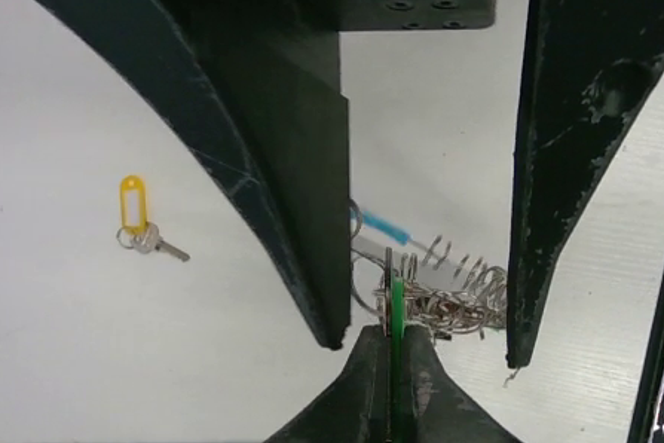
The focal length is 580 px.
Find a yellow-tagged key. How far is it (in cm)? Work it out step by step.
Position in the image: (132, 185)
Endpoints: (133, 176), (133, 234)
Size in the image = 234 - 176 = 58 px
Physical size ~ 4.8 cm
Depth = focal length * physical size / size in the image = 580 * 4.8 / 58 = 48.0 cm
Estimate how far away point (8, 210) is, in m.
0.495
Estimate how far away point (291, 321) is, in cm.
46.3
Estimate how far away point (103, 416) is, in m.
0.494
